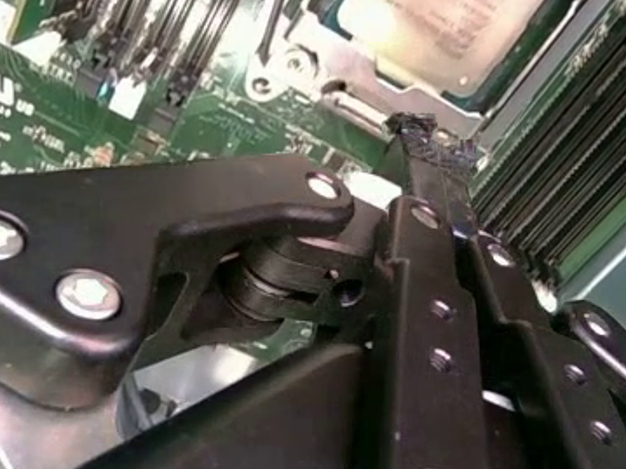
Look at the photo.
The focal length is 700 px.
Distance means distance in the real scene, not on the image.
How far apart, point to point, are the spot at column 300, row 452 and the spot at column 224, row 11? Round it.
~14 centimetres
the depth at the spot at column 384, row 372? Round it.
~8 centimetres
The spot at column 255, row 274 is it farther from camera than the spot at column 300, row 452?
yep
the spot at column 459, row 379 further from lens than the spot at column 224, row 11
nope
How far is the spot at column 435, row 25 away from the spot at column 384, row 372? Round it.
~12 centimetres
